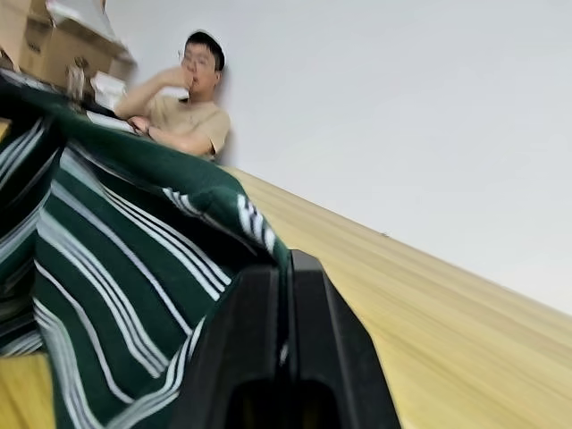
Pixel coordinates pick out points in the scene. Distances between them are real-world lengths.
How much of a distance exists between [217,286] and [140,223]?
51 mm

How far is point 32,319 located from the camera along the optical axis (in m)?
0.151

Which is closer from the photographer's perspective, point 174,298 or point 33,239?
point 174,298

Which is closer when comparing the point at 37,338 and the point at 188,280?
the point at 188,280

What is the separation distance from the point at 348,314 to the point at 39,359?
0.660 feet

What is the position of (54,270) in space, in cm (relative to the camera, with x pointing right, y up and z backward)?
(-12.2, -2.0, -14.3)

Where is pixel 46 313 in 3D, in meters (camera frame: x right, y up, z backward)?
(-0.127, -0.042, -0.142)

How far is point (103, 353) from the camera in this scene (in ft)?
0.397

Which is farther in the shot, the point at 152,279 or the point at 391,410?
the point at 152,279

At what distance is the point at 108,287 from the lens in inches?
5.10

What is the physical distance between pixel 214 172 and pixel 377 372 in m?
0.081

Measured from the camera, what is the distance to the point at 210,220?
0.095 metres

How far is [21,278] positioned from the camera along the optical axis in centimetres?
14.8

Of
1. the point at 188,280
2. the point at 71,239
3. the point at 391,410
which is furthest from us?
the point at 71,239

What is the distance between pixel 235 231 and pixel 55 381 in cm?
12.2

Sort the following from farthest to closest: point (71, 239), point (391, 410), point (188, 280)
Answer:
point (71, 239) → point (188, 280) → point (391, 410)

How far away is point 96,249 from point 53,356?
0.056m

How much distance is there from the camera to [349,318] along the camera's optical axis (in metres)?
0.066

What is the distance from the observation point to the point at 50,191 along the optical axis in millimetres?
153

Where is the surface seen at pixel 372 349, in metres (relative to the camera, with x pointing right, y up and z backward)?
(0.020, -0.026, -0.061)

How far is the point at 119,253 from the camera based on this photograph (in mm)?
129

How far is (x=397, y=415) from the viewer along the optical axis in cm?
4.9

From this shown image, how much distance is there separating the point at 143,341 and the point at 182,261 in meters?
0.039
